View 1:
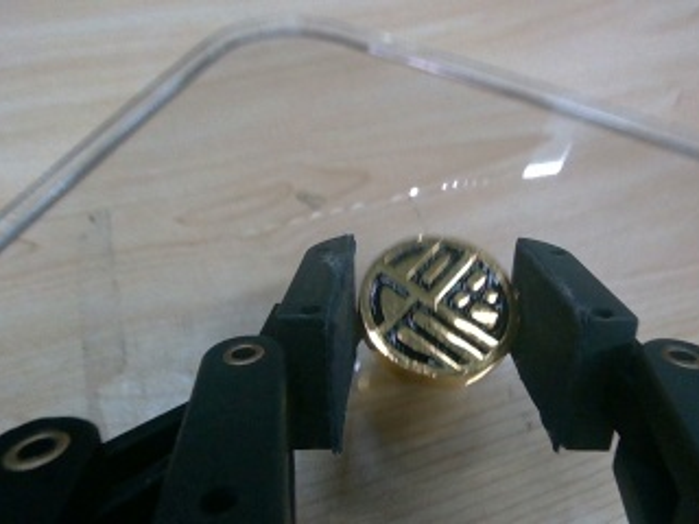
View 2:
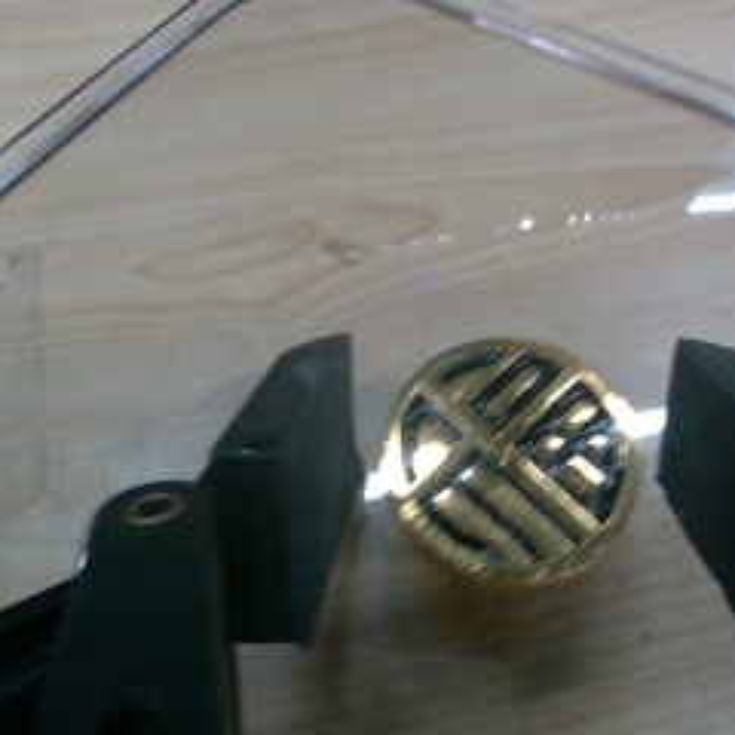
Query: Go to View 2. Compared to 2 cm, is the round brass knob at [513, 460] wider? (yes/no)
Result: yes
